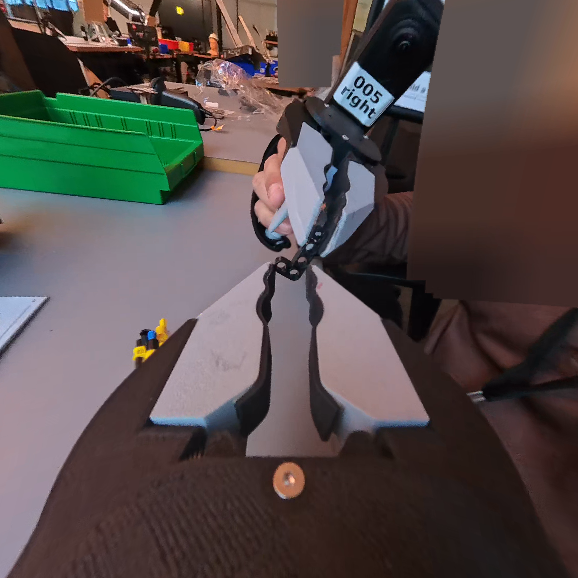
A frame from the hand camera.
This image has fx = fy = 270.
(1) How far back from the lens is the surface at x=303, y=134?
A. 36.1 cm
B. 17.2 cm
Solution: B. 17.2 cm
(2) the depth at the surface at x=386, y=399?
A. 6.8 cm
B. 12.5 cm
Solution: A. 6.8 cm
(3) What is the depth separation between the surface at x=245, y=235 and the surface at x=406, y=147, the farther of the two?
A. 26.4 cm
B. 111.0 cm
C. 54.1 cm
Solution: C. 54.1 cm
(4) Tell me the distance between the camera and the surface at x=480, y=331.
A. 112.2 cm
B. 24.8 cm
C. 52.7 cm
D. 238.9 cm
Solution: B. 24.8 cm
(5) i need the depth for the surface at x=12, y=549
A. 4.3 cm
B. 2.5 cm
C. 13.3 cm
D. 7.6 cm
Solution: C. 13.3 cm
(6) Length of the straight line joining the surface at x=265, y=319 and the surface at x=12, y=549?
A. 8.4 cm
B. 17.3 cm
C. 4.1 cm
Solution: B. 17.3 cm
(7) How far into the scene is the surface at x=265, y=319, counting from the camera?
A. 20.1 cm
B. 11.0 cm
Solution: B. 11.0 cm
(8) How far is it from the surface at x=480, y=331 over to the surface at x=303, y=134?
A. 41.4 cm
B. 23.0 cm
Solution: B. 23.0 cm
